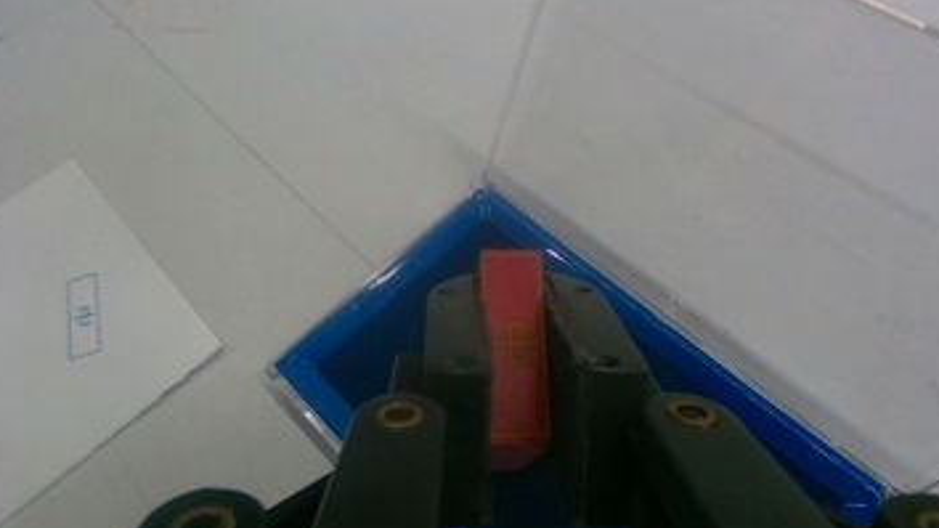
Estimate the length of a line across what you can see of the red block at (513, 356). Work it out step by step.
Physical size ≈ 4.0 cm
Endpoints: (510, 249), (518, 467)
Size in the image = √((518 − 510)² + (467 − 249)²) = 218 px
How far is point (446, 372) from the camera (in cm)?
7.7
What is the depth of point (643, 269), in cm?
18.1
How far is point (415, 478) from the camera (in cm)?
6.0
